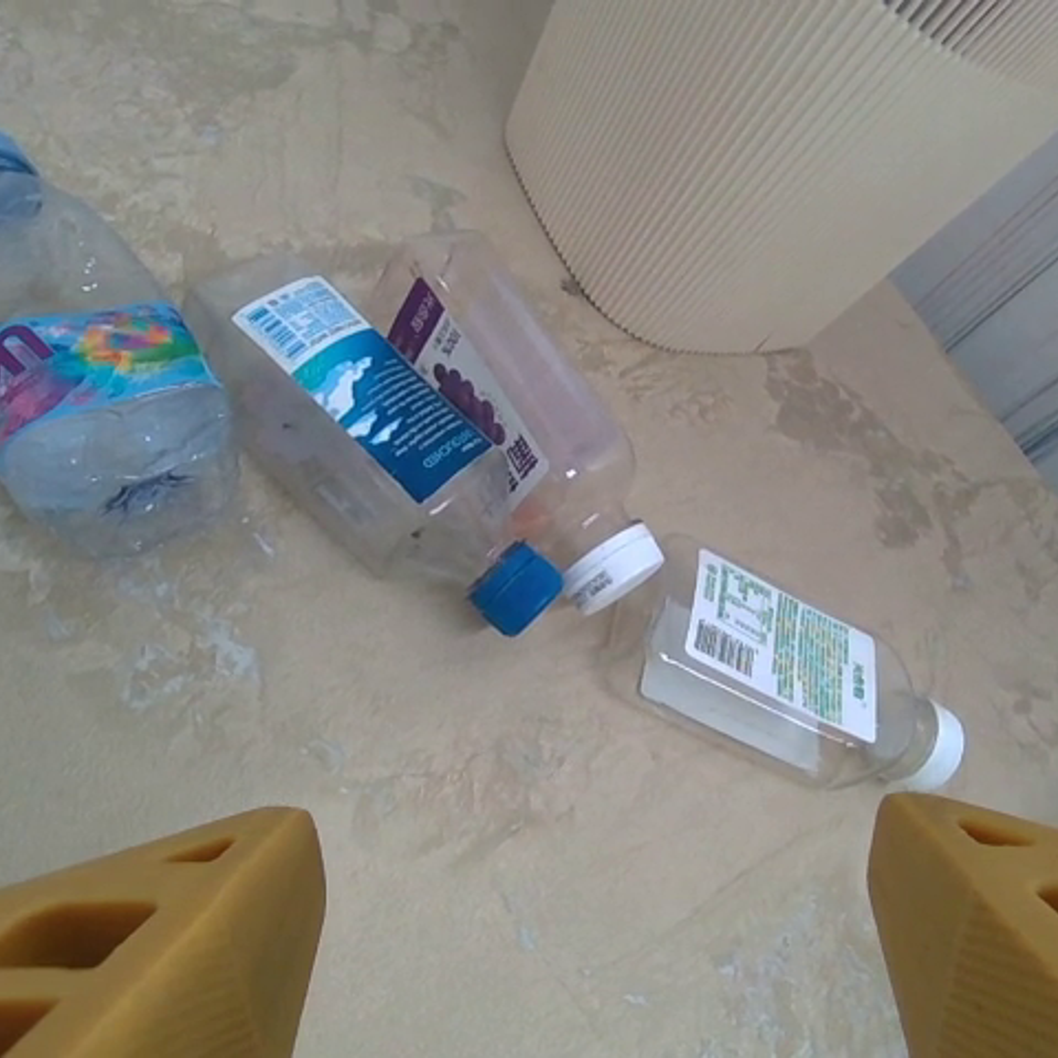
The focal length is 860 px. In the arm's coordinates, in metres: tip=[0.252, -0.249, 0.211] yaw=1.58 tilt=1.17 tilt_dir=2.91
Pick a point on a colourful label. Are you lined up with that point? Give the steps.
Colourful label: pixel (305, 325)
Where the gripper would land if lowered vertically: (240, 1031)
Gap right in the image ~ -0.038 m (measured parallel to the ground, though from here the point appears right of the landing spot)
Gap up in the image ~ 0.200 m
Image right, in the arm's axes = (cos(yaw), sin(yaw)) = (cos(1.58), sin(1.58)) = (-0.009, 1.000)
Image up, in the arm's axes = (-sin(yaw), cos(yaw)) = (-1.000, -0.009)
Move = gap right * image right + gap up * image up = -0.038 * (-0.009, 1.000) + 0.200 * (-1.000, -0.009) = (-0.200, -0.040) m
Goal = tip + move = (0.252, -0.249) + (-0.200, -0.040) = (0.052, -0.289) m
Length of the move = sqrt((-0.200)**2 + (-0.040)**2) = 0.204 m
Lined up (within 0.02 m)? 0.204 >= 0.02, so no
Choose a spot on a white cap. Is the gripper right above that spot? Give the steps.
White cap: pixel (627, 560)
Where the gripper would land if lowered vertically: (240, 1031)
Gap right in the image ~ 0.092 m
Gap up in the image ~ 0.152 m
Image right, in the arm's axes = (cos(yaw), sin(yaw)) = (cos(1.58), sin(1.58)) = (-0.009, 1.000)
Image up, in the arm's axes = (-sin(yaw), cos(yaw)) = (-1.000, -0.009)
Move = gap right * image right + gap up * image up = 0.092 * (-0.009, 1.000) + 0.152 * (-1.000, -0.009) = (-0.153, 0.091) m
Goal = tip + move = (0.252, -0.249) + (-0.153, 0.091) = (0.099, -0.158) m
Length of the move = sqrt((-0.153)**2 + 0.091**2) = 0.178 m
Lined up (within 0.02 m)? 0.178 >= 0.02, so no
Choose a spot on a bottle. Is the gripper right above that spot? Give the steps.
Bottle: pixel (93, 406)
Where the gripper would land if lowered vertically: (240, 1031)
Gap right in the image ~ -0.087 m
Gap up in the image ~ 0.146 m
Image right, in the arm's axes = (cos(yaw), sin(yaw)) = (cos(1.58), sin(1.58)) = (-0.009, 1.000)
Image up, in the arm's axes = (-sin(yaw), cos(yaw)) = (-1.000, -0.009)
Move = gap right * image right + gap up * image up = -0.087 * (-0.009, 1.000) + 0.146 * (-1.000, -0.009) = (-0.145, -0.088) m
Goal = tip + move = (0.252, -0.249) + (-0.145, -0.088) = (0.107, -0.337) m
Length of the move = sqrt((-0.145)**2 + (-0.088)**2) = 0.170 m
Lined up (within 0.02 m)? 0.170 >= 0.02, so no
